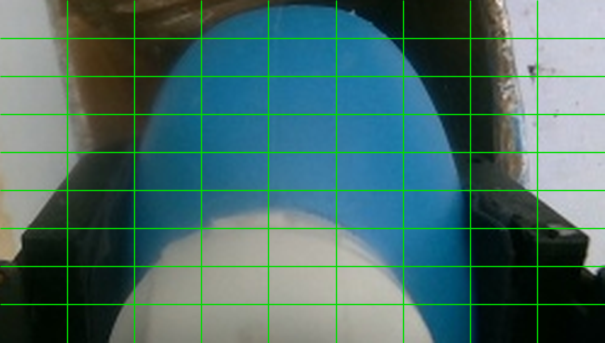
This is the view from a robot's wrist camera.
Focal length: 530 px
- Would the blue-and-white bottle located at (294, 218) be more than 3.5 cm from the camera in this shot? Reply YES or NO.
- YES
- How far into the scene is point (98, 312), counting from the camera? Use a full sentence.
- From the lens, point (98, 312) is about 7.6 cm away.
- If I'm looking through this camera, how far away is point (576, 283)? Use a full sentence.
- Seen from the camera, point (576, 283) lies at a depth of 8.2 cm.
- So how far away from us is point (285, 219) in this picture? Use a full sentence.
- The depth of point (285, 219) is 7.0 cm.
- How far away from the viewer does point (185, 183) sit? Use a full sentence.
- Point (185, 183) appears at a camera distance of 7.7 cm.
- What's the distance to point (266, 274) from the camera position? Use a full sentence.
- The range from the camera to point (266, 274) is 6.2 cm.
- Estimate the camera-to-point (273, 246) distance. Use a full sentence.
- In camera coordinates, point (273, 246) has a depth of 6.5 cm.
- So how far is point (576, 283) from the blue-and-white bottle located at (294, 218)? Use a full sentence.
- The vector from point (576, 283) to the blue-and-white bottle located at (294, 218) has a length of 4.2 cm.
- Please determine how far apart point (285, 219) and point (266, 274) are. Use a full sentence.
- Taking depth into account, point (285, 219) and point (266, 274) are 1.0 cm apart.
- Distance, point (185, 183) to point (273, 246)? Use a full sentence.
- The actual distance between point (185, 183) and point (273, 246) is close to 2.0 cm.
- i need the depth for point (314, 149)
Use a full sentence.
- The estimated depth of point (314, 149) from the camera is 7.7 cm.
